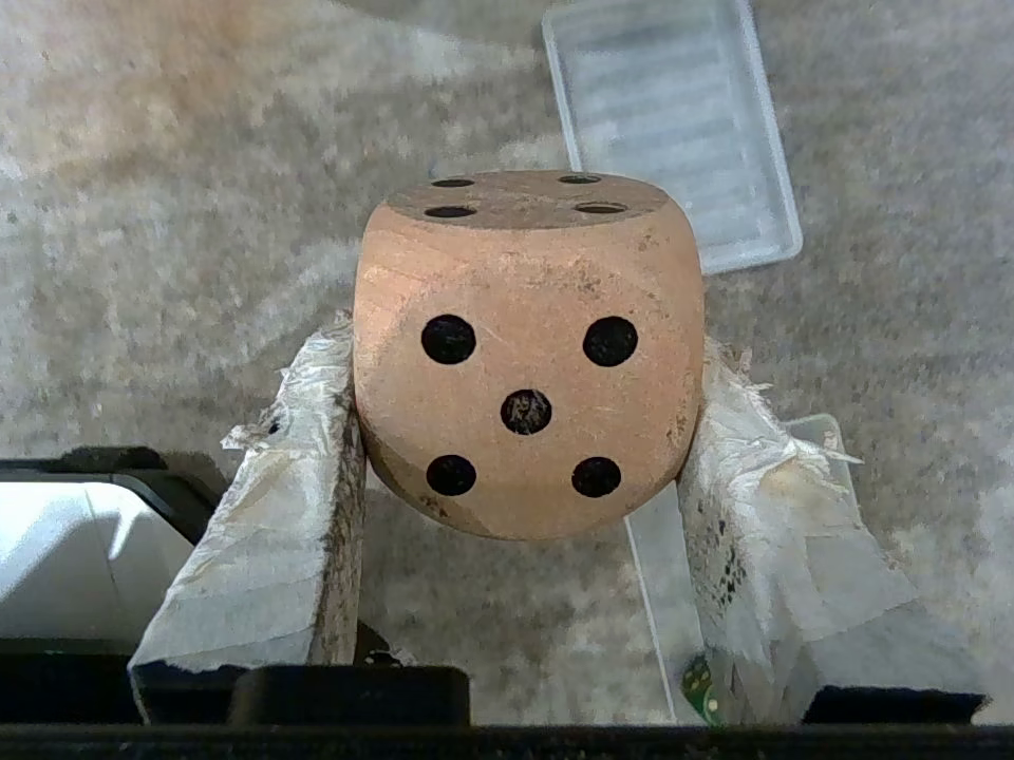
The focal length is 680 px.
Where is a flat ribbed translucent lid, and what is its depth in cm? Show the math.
Pixel: (673, 117)
Edges: (568, 155), (773, 109)
Size in the image = √((773 - 568)² + (155 - 109)²) = 210 px
Real size ≈ 18.9 cm
Distance from the camera = focal length × real size / size in the image = 680 × 18.9 / 210 = 61.2 cm
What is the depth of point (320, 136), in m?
0.645
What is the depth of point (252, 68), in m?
0.653
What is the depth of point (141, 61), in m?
0.662
